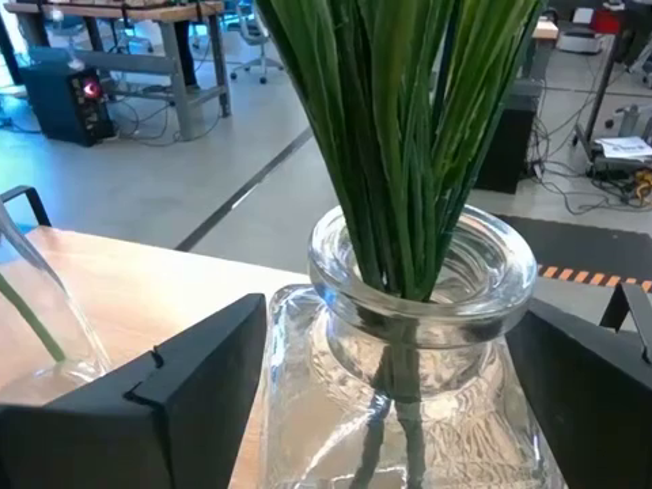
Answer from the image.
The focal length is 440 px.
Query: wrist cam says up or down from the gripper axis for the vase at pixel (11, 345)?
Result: Down
